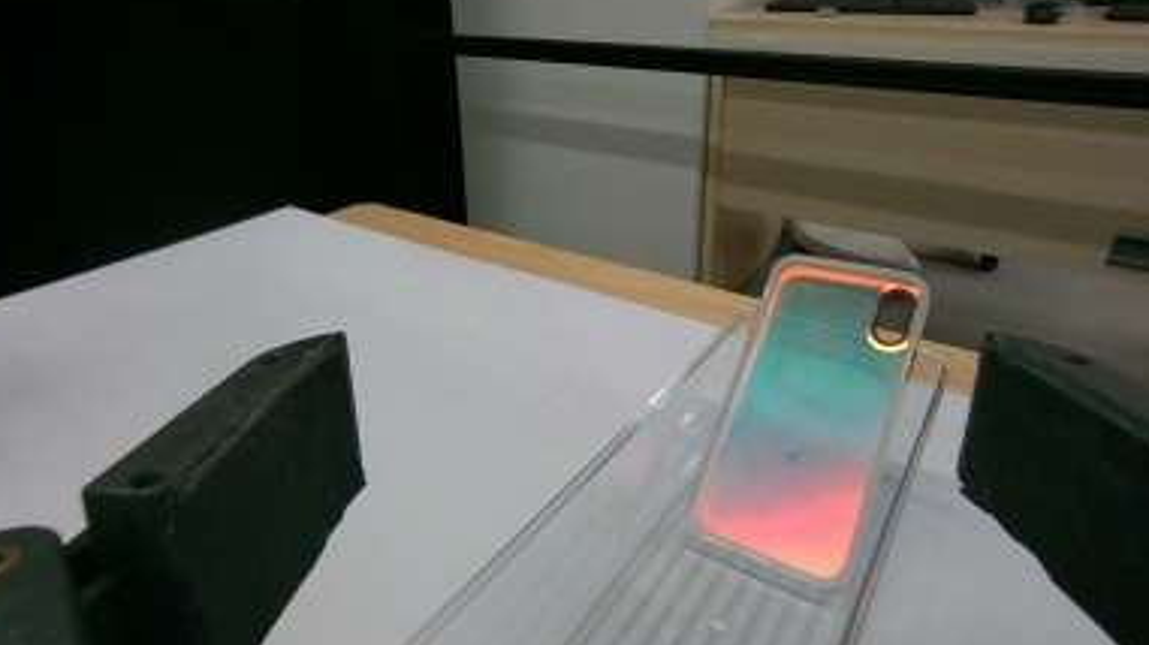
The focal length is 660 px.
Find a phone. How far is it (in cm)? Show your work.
Position in the image: (794, 465)
Edges: (762, 563), (859, 265)
Size in pixels = sqrt((859 - 762)^2 + (563 - 265)^2) = 313 px
Physical size: about 14.6 cm
Depth = focal length * physical size / size in pixels = 660 * 14.6 / 313 = 30.8 cm
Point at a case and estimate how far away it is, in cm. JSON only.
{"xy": [601, 598], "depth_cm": 26.8}
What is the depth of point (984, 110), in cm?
118.2
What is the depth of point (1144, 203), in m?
1.112
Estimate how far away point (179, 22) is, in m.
1.221
